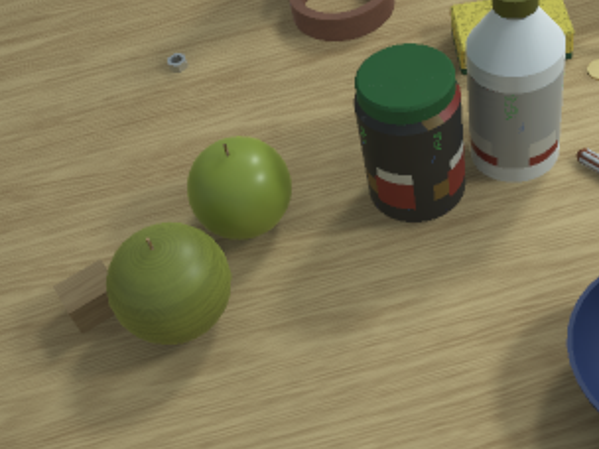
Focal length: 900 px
Question: Work out how far the block seen at <85, 296> is from the camera's viewpoint. (in cm) Number only.
Answer: 63.1

Question: Checking: how far is the surface at <253, 355> from my camera right now in cm? Number only.
Answer: 60.7

Question: Is the surface at <444, 123> farther from the camera than the surface at <438, 32>?
Answer: nope

